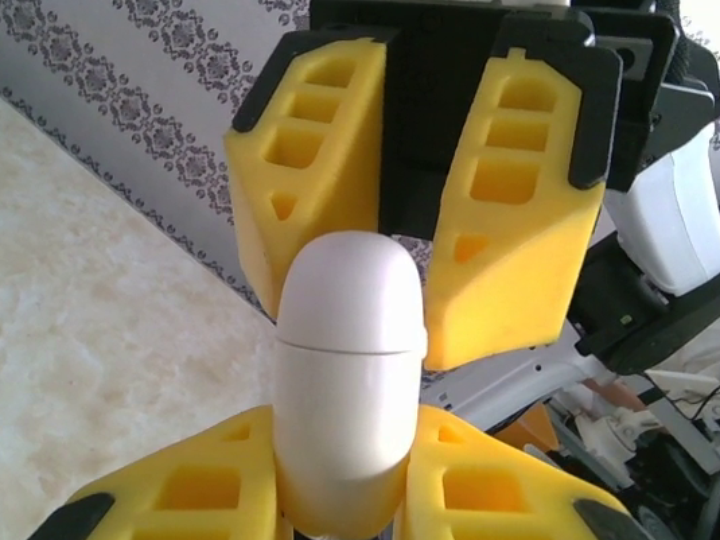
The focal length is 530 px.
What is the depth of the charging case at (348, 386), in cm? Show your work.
Physical span ~ 2.0 cm
Opposite edges: (276, 383), (419, 390)
Span in the image = sqrt((419 - 276)**2 + (390 - 383)**2) = 143 px
Depth = focal length * physical span / span in the image = 530 * 2.0 / 143 = 7.4 cm
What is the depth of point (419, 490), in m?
0.066
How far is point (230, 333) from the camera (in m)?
0.680
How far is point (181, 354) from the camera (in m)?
0.592
